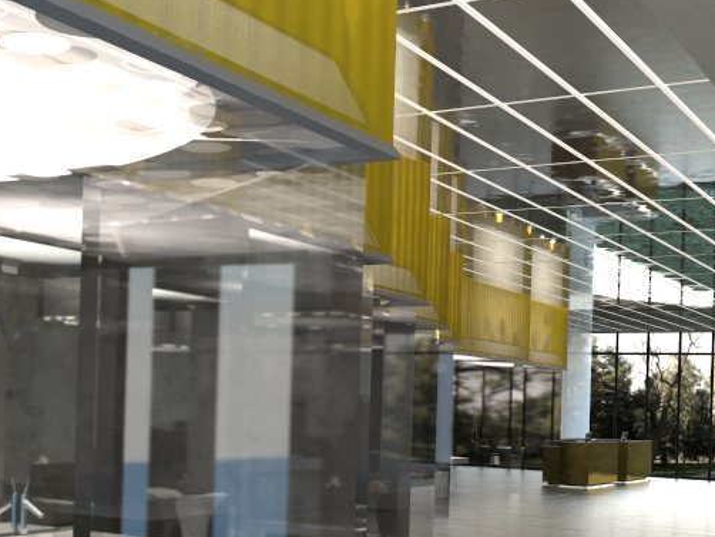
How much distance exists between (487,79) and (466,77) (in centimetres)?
24

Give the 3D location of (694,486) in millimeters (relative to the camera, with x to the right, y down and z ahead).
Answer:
(11771, 7889, 45762)

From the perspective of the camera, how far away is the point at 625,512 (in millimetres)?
31684

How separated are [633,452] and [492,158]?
104ft

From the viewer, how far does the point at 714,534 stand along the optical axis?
86.7 feet

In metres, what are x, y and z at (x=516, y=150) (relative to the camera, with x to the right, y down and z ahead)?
(2.06, -1.55, 17.29)

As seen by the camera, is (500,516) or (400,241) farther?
(500,516)

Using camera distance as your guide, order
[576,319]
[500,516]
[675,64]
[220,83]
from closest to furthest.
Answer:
1. [220,83]
2. [675,64]
3. [500,516]
4. [576,319]

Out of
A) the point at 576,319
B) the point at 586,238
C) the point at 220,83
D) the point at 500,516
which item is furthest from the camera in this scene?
the point at 576,319

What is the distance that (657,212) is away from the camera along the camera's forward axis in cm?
2249

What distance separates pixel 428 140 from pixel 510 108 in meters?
1.68

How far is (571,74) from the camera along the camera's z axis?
13.6m

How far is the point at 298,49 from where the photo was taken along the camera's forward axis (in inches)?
258

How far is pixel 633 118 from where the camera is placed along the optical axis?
1556 cm

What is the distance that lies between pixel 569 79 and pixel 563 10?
2.30 metres

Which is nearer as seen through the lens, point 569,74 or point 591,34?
point 591,34

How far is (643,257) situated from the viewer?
28.7 metres

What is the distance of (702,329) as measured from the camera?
1995 inches

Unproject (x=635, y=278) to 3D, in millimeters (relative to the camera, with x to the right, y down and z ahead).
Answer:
(6879, 349, 32816)

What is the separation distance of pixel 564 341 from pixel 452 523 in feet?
54.9

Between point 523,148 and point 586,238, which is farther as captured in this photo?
point 586,238

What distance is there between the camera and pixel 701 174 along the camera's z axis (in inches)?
749

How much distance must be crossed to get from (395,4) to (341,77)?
92cm
